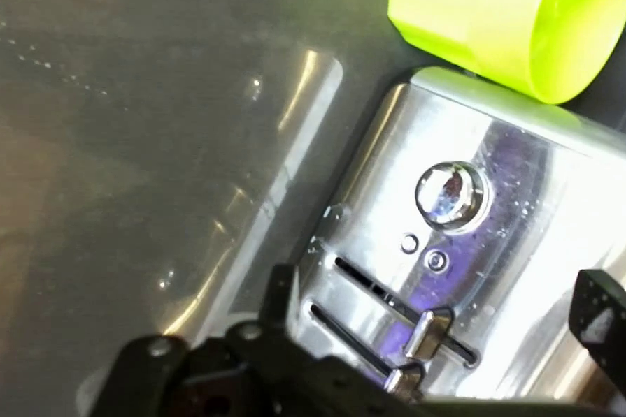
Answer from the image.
Prompt: Say the depth of the round knob. Answer in meters.
Response: The depth is 0.261m.

Prompt: Could you tell me whether the round knob would fit into a gap 0.09m wide?
Response: Yes.

